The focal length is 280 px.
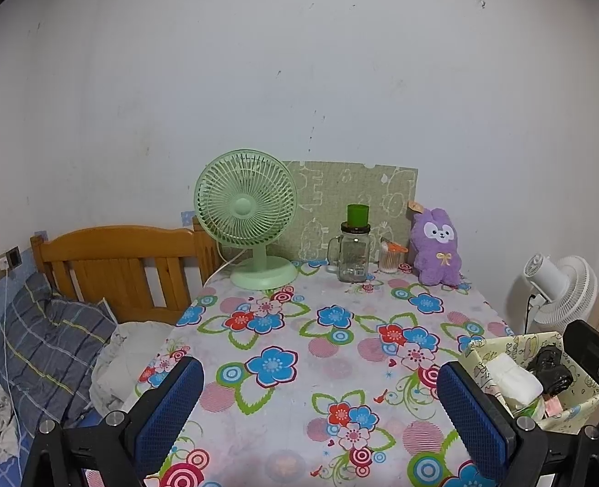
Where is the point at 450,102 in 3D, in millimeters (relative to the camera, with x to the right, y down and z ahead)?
(420, -422, 655)

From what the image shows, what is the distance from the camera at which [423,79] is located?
643mm

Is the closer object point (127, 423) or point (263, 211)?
point (127, 423)

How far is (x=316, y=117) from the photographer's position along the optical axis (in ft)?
2.327

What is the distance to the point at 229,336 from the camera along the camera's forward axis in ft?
1.624

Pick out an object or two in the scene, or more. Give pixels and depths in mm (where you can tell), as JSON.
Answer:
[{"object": "green desk fan", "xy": [247, 224], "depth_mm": 576}, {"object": "purple plush bunny", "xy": [437, 250], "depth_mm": 669}, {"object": "small cup", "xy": [391, 259], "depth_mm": 734}, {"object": "yellow patterned box", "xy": [576, 398]}, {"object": "green lid", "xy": [358, 216], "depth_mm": 655}, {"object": "flowered table", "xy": [297, 348], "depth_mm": 462}]

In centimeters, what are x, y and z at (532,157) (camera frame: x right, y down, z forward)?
(75.5, -32.0, 66.4)

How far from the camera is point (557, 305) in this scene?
1.939ft

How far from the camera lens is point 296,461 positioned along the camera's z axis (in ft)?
0.842

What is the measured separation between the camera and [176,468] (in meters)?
0.233

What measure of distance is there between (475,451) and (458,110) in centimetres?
85.6

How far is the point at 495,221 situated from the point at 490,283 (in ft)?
0.746

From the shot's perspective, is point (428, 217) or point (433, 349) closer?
point (433, 349)

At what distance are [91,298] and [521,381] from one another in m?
1.318

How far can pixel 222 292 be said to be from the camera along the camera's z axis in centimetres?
65.8

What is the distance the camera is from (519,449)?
42 millimetres

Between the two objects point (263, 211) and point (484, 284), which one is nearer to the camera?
point (263, 211)

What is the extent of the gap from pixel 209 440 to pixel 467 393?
1.097 feet
